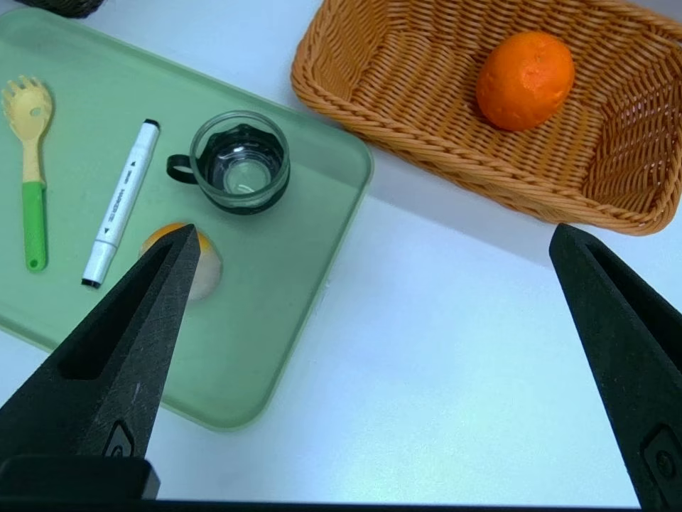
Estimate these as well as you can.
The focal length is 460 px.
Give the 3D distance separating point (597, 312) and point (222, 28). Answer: 45.9cm
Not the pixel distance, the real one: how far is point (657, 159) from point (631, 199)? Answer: I get 3.7cm.
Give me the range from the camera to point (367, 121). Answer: 33.1cm, roughly.
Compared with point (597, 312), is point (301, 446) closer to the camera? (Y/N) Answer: N
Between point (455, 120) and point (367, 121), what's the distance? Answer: The distance is about 13.0cm.
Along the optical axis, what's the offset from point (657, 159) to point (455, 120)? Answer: It's 7.6cm deeper.
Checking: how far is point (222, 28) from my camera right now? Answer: The camera is 45.2cm from point (222, 28).
